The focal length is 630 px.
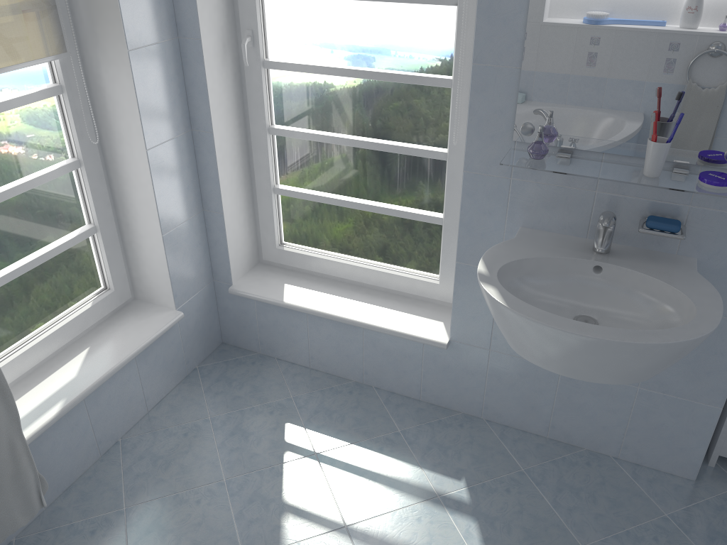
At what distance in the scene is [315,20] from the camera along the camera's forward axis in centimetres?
220

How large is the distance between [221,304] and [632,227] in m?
1.71

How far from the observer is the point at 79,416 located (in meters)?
2.16

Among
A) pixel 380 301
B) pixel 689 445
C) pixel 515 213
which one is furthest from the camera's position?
pixel 380 301

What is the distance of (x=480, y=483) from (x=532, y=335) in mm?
814

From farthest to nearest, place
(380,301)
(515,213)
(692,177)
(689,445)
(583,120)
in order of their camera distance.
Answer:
(380,301) → (689,445) → (515,213) → (583,120) → (692,177)

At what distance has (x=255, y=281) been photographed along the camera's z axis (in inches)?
107

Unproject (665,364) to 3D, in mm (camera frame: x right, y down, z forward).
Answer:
(755, 230, 1574)

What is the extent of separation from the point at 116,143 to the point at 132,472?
117 centimetres

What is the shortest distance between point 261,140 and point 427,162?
27.2 inches

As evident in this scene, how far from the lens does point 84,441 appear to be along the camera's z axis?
2.20 meters

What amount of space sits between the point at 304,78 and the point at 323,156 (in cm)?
30

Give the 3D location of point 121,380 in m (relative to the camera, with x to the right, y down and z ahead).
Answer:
(-0.89, 0.40, 2.31)

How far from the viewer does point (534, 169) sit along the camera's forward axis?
1.73 metres

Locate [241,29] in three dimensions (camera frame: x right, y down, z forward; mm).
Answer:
(-451, -895, 2318)

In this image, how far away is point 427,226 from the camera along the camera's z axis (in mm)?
2401

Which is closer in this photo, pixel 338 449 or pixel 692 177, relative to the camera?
pixel 692 177

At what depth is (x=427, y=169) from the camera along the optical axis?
2.29 metres

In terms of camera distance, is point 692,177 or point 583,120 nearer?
point 692,177

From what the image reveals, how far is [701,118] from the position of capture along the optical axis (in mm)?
1656

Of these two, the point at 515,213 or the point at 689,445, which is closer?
the point at 515,213

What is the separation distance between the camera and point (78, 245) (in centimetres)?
226

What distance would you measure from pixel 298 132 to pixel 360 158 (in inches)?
10.6
